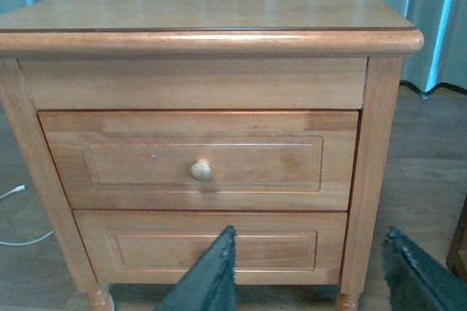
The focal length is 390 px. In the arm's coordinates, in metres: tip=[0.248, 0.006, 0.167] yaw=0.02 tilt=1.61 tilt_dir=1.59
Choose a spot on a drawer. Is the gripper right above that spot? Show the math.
Drawer: at (272, 161)
Going straight down, the gripper lands: below the picture
Offset right in the picture: about -0.011 m
Offset up in the picture: about 0.344 m
Picture right, in the arm's axes = (cos(yaw), sin(yaw)) = (cos(0.02), sin(0.02)) = (1.000, 0.020)
Picture up, in the arm's axes = (-sin(yaw), cos(yaw)) = (-0.020, 1.000)
Move = offset right * picture right + offset up * picture up = -0.011 * (1.000, 0.020) + 0.344 * (-0.020, 1.000) = (-0.018, 0.344) m
Target = tip + move = (0.248, 0.006) + (-0.018, 0.344) = (0.230, 0.350) m
Distance to move = sqrt((-0.018)^2 + 0.344^2) = 0.344 m
Lined up (within 0.02 m)? 0.344 >= 0.02, so no
